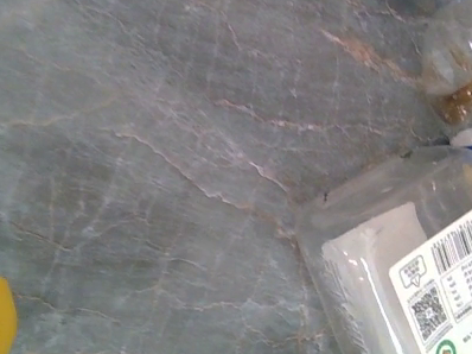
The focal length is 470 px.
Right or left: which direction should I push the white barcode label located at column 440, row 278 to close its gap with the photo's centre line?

Left

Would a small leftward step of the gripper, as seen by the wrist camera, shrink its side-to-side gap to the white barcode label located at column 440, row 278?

No

